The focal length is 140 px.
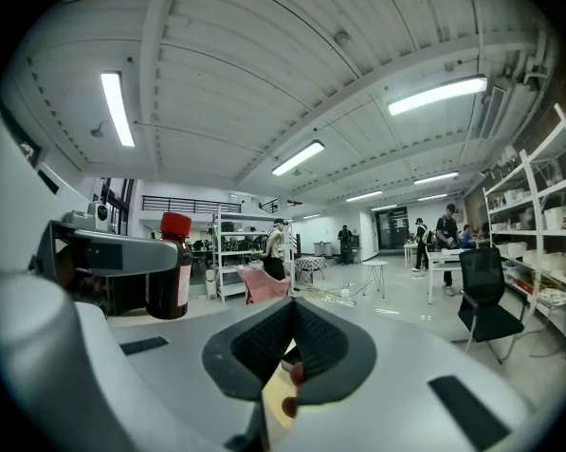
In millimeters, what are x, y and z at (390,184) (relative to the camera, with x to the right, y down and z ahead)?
(3545, -1407, 3945)

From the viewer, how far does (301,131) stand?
1818mm

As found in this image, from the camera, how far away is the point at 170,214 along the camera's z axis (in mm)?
123

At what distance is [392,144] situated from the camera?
2124 millimetres

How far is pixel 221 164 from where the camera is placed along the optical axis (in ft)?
9.79

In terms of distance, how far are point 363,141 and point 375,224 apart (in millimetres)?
4333

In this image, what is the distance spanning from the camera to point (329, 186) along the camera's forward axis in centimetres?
438.3

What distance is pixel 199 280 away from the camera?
3346mm

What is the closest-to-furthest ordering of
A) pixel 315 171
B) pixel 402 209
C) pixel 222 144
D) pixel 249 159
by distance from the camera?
1. pixel 222 144
2. pixel 249 159
3. pixel 315 171
4. pixel 402 209

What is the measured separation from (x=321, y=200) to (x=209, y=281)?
4572 millimetres

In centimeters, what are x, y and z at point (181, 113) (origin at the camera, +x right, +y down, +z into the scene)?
(-142.3, -154.4, 145.2)

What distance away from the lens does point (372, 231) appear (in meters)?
5.42

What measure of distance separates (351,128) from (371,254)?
17.028ft

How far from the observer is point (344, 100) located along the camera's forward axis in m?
1.24

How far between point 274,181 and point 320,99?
276.5cm

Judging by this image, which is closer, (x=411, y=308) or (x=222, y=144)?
(x=411, y=308)

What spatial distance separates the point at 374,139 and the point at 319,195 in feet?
10.62

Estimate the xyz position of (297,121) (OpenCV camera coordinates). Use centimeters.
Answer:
(19.1, -155.2, 184.9)

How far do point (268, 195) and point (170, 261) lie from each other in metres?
4.41

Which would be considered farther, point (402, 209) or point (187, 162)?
point (402, 209)

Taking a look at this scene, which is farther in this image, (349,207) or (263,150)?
(349,207)

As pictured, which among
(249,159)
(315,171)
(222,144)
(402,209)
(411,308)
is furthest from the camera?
(402,209)

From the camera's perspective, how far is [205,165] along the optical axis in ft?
9.65
